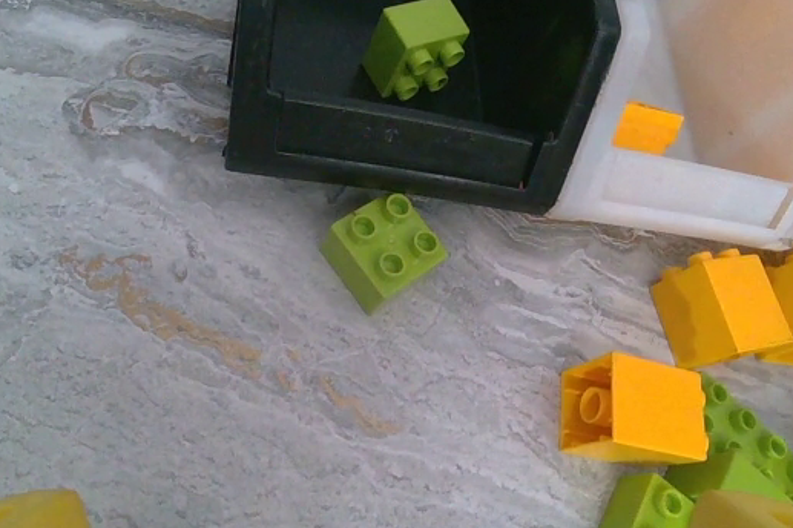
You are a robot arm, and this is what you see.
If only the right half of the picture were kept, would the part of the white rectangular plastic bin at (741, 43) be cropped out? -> no
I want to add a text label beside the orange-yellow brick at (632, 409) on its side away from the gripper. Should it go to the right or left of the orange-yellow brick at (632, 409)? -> right
